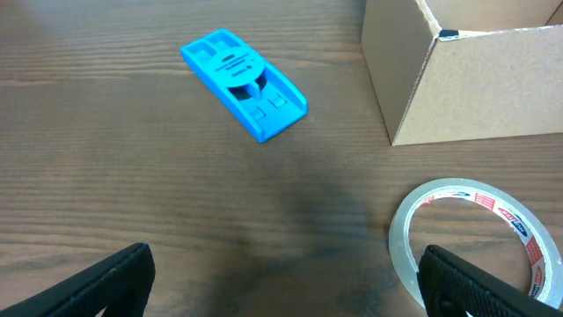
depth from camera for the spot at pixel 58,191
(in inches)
~9.0 in
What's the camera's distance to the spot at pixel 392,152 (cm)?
~22.4 cm
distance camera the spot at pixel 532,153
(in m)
~0.214 m
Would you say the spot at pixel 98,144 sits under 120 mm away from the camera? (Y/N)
N
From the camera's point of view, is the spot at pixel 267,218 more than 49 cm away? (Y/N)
N
